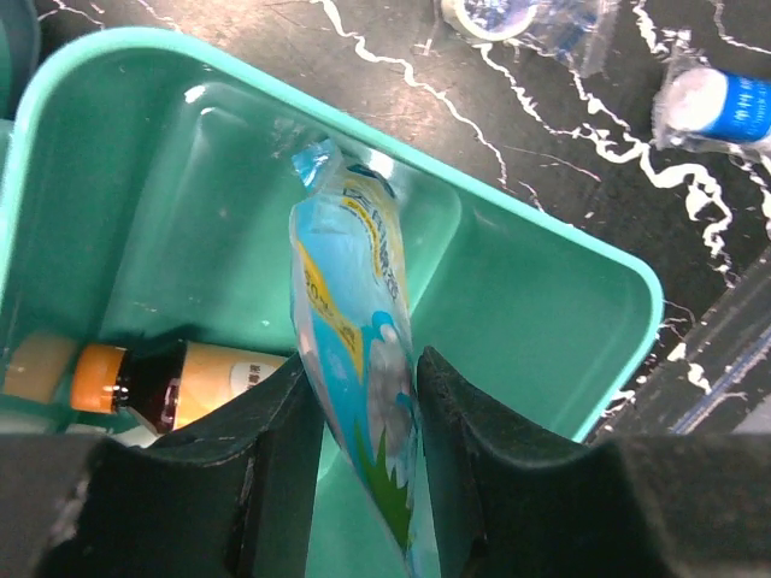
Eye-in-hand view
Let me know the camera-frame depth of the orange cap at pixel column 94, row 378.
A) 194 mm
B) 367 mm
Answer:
A
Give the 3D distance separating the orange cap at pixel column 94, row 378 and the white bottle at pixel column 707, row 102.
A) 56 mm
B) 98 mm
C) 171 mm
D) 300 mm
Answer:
D
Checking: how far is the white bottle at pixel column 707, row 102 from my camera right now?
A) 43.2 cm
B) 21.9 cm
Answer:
B
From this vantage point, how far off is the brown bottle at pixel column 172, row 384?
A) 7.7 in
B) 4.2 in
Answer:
A
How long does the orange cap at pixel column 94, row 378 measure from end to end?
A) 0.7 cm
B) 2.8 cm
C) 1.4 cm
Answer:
B
